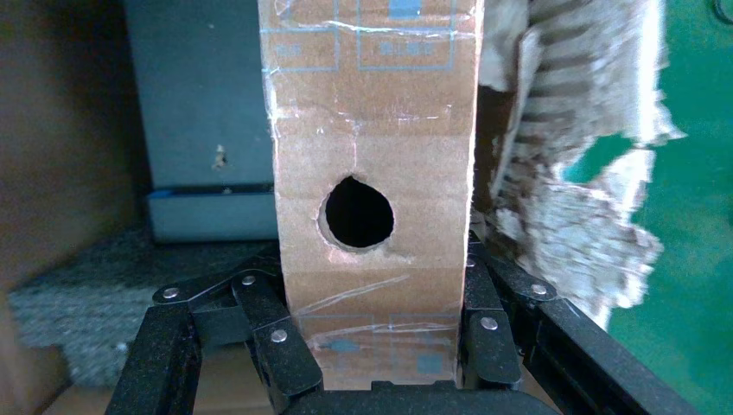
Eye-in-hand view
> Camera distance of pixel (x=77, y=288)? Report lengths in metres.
0.225 m
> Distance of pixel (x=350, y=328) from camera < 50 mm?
no
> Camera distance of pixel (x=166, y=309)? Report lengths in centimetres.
9.7 cm
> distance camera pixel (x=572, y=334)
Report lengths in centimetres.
8.9 cm
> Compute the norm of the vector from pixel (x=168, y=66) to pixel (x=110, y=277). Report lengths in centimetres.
14.1 cm
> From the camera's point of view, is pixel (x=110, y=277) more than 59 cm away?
no
